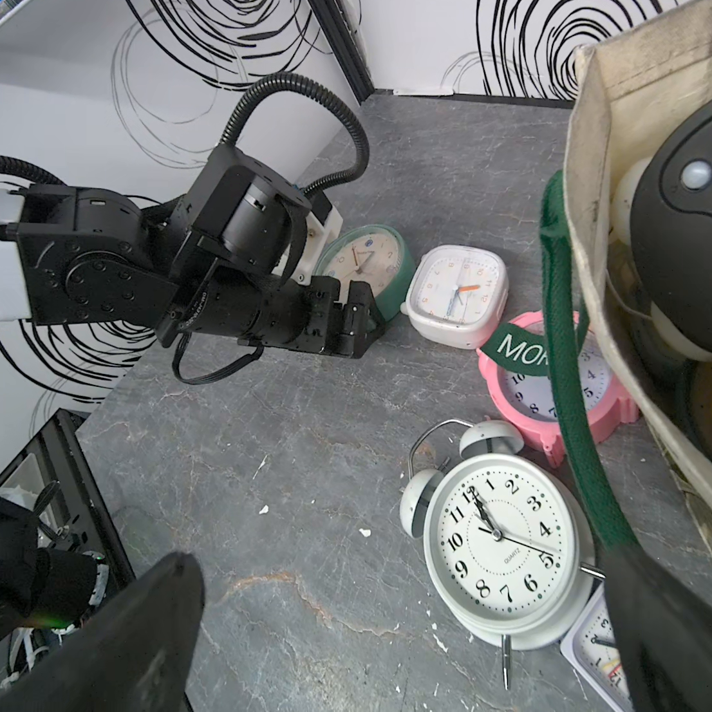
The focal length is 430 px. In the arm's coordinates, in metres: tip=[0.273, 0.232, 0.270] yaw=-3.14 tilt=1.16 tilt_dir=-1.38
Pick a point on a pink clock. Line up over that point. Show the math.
Pink clock: pixel (520, 394)
Spot straight below the gripper: (551, 644)
Error right in the picture: about 0.006 m (measured in the arm's xy plane; from this camera angle, the point appears left of the landing spot)
Error up in the picture: about 0.159 m
Picture right, in the arm's axes = (cos(yaw), sin(yaw)) = (cos(-3.14), sin(-3.14)) = (-1.000, -0.002)
Picture up, in the arm's axes = (-sin(yaw), cos(yaw)) = (0.002, -1.000)
Move = error right * picture right + error up * picture up = 0.006 * (-1.000, -0.002) + 0.159 * (0.002, -1.000) = (-0.006, -0.159) m
Goal = tip + move = (0.273, 0.232) + (-0.006, -0.159) = (0.267, 0.073) m
Distance to move = sqrt((-0.006)^2 + (-0.159)^2) = 0.159 m
Already lined up (within 0.02 m)? 0.159 >= 0.02, so no
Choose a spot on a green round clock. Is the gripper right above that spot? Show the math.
Green round clock: pixel (353, 259)
Spot straight below the gripper: (551, 644)
Error right in the picture: about -0.150 m
Error up in the picture: about 0.338 m
Picture right, in the arm's axes = (cos(yaw), sin(yaw)) = (cos(-3.14), sin(-3.14)) = (-1.000, -0.002)
Picture up, in the arm's axes = (-sin(yaw), cos(yaw)) = (0.002, -1.000)
Move = error right * picture right + error up * picture up = -0.150 * (-1.000, -0.002) + 0.338 * (0.002, -1.000) = (0.151, -0.338) m
Goal = tip + move = (0.273, 0.232) + (0.151, -0.338) = (0.424, -0.106) m
Distance to move = sqrt(0.151^2 + (-0.338)^2) = 0.370 m
Lined up (within 0.02 m)? 0.370 >= 0.02, so no
